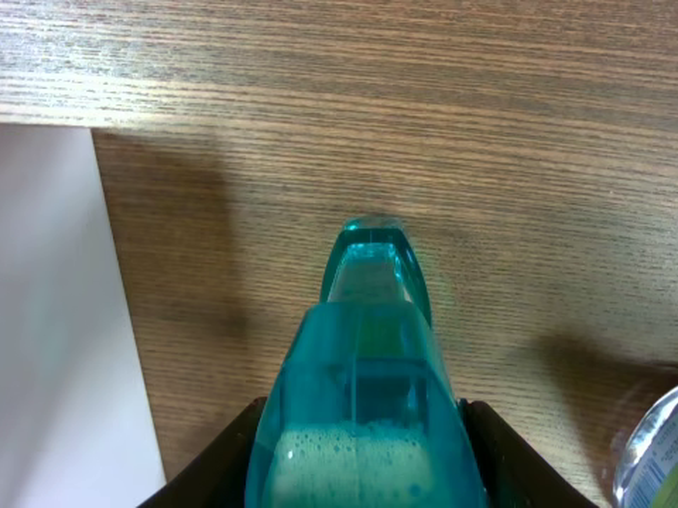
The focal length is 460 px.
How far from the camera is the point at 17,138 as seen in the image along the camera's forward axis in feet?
0.513

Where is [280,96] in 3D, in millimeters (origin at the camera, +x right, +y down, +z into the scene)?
(-22, -61, 180)

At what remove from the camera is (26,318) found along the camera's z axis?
153mm

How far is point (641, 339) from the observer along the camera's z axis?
18.3 cm

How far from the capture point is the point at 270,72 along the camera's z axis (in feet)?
0.584

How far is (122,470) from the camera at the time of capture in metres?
0.200

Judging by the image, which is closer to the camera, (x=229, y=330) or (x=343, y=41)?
(x=343, y=41)

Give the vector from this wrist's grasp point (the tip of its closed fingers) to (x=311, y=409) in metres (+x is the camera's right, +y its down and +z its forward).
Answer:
(-0.012, -0.012, -0.029)

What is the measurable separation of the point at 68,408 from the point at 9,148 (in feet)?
0.297

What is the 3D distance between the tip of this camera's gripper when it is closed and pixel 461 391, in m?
0.118

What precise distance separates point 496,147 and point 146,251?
152 millimetres

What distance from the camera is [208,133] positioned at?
18.7 centimetres

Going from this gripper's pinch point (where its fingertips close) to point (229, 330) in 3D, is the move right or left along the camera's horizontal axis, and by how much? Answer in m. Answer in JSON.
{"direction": "left", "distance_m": 0.056}

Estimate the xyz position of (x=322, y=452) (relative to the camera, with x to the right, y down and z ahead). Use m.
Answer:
(-0.002, 0.027, 0.063)

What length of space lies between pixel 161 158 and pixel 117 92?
0.030 meters

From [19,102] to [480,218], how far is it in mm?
192

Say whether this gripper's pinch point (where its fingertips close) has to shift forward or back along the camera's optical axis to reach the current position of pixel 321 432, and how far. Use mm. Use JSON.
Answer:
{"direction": "back", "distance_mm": 31}

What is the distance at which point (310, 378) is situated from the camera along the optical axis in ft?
0.226

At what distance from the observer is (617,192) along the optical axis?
6.71 inches

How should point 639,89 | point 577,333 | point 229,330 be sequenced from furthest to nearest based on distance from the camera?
point 229,330 → point 577,333 → point 639,89

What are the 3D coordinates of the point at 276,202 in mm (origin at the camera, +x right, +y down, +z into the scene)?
(-25, -21, 190)

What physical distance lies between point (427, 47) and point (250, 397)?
0.548 feet

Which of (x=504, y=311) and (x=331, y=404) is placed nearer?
(x=331, y=404)

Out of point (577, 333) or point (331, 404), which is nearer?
point (331, 404)

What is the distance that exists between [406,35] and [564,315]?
0.422 ft

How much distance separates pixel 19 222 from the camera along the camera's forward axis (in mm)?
153

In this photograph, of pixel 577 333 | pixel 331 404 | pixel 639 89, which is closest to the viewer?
pixel 331 404
